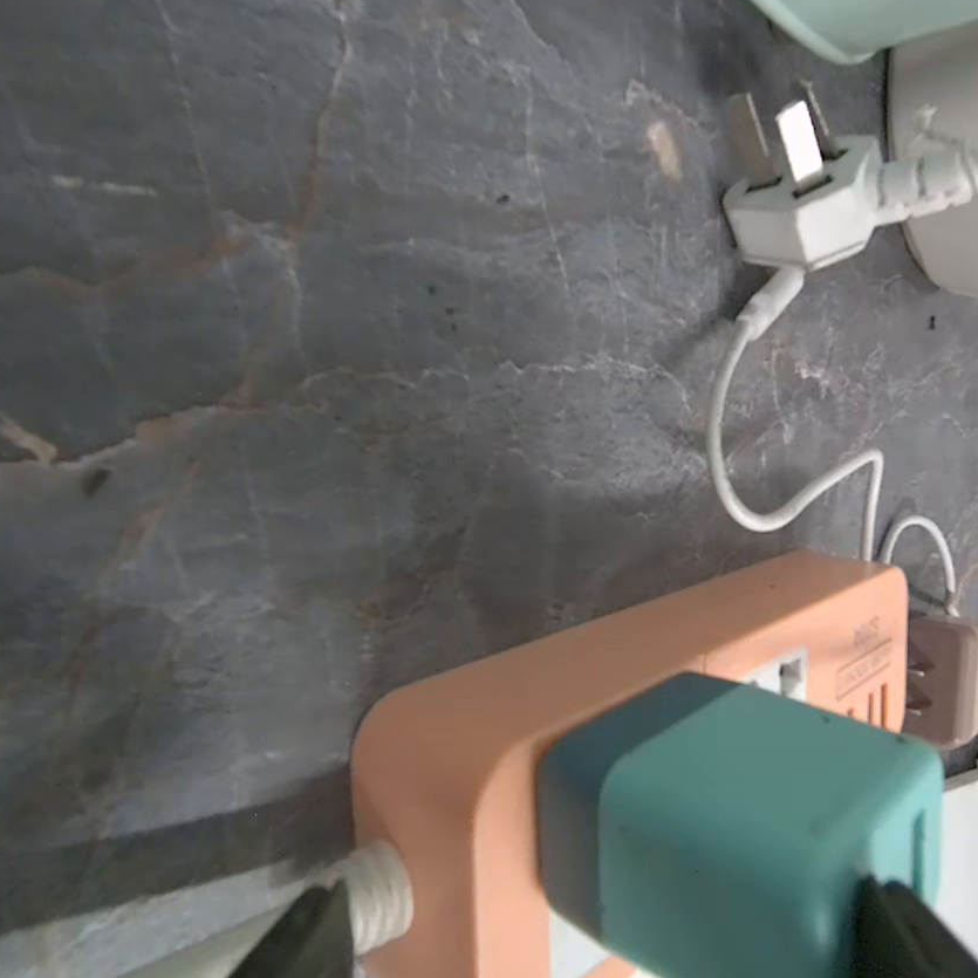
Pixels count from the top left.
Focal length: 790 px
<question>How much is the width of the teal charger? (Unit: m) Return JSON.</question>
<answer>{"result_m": 0.043}</answer>
